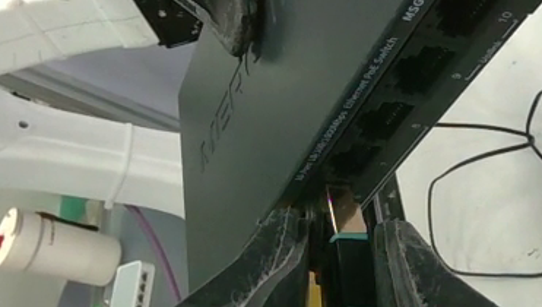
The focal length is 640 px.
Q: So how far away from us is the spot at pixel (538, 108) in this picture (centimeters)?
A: 48.8cm
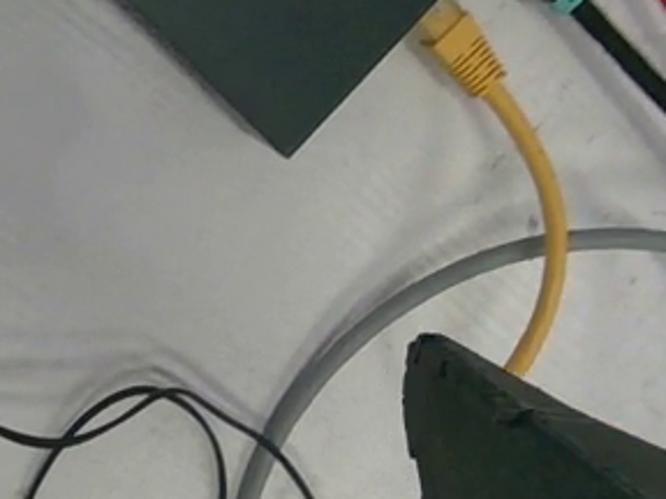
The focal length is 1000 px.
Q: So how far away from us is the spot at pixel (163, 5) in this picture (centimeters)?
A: 23.3cm
